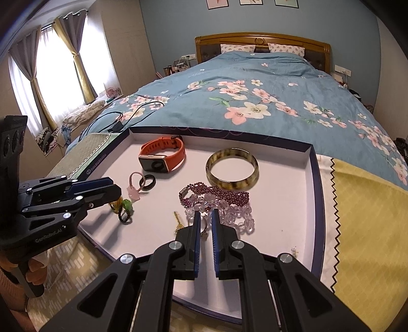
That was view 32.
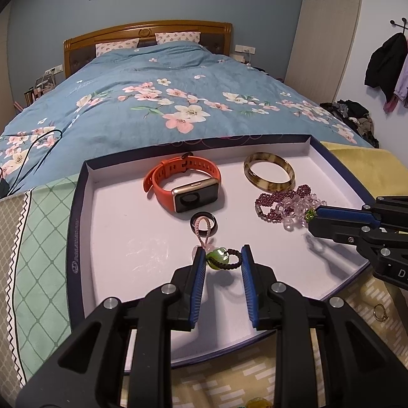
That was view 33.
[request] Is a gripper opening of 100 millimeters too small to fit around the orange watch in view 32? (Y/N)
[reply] N
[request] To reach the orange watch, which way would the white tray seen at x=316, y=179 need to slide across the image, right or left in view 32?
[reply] Left
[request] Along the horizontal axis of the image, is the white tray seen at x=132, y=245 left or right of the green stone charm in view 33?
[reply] Left
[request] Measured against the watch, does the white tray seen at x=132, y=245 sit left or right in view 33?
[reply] Left
